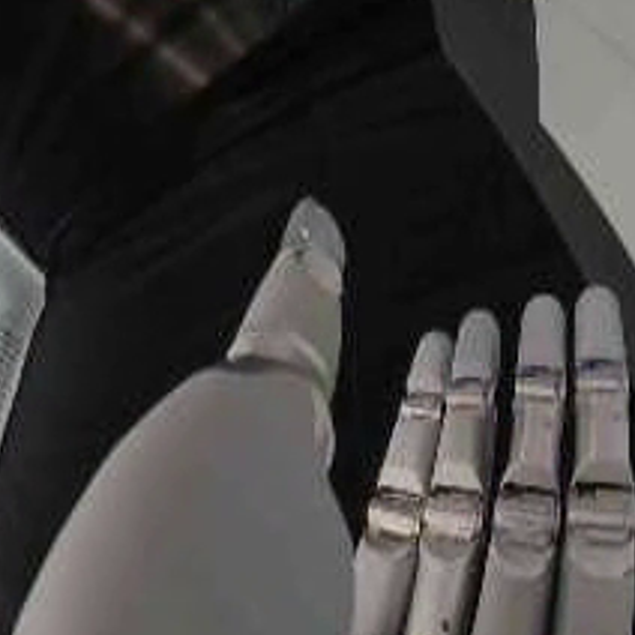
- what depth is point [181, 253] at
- About 129.1 cm.
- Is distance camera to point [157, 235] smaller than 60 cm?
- nope
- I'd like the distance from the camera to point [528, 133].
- Roughly 34.4 cm.
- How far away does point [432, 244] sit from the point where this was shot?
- Looks like 88.2 cm.
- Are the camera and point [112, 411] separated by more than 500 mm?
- yep
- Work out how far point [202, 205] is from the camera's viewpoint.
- Roughly 134.9 cm from the viewpoint.
